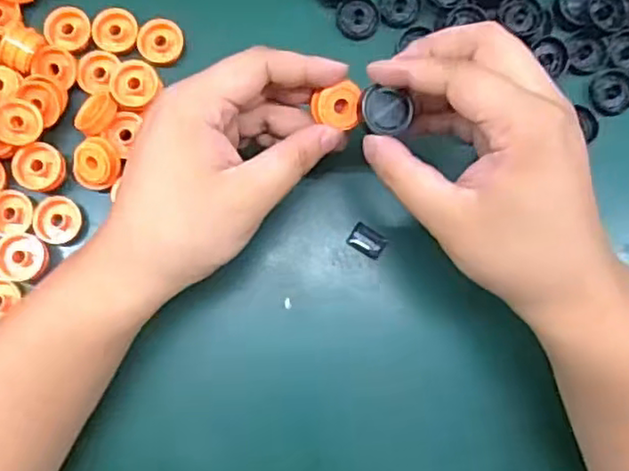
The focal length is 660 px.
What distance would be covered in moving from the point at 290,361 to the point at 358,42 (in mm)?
192

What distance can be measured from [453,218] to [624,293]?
0.259ft

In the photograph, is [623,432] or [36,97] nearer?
[623,432]

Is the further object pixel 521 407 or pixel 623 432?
pixel 521 407

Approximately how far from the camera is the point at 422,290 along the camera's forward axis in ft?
1.223

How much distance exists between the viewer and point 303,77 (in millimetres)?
301

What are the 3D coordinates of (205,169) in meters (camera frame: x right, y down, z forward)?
(-0.047, -0.029, 0.283)

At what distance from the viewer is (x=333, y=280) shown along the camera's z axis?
0.374 m

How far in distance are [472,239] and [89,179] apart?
0.686 feet

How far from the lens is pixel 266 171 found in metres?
0.294

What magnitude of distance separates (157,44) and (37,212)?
117 mm

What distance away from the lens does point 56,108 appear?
0.362 m

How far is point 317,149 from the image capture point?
0.311 m

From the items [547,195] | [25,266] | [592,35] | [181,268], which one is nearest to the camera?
[547,195]

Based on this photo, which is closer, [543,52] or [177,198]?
[177,198]

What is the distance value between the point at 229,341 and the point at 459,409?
0.133m

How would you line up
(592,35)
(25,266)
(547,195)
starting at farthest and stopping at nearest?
(592,35), (25,266), (547,195)

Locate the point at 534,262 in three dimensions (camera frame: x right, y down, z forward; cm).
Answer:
(9.1, 1.1, 27.5)

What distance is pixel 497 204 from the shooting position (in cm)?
27.3

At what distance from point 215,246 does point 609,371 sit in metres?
0.180

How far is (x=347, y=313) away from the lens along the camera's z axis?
37.4 cm

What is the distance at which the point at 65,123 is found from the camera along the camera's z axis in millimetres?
362

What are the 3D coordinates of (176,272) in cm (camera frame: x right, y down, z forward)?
(-6.2, 1.7, 29.6)
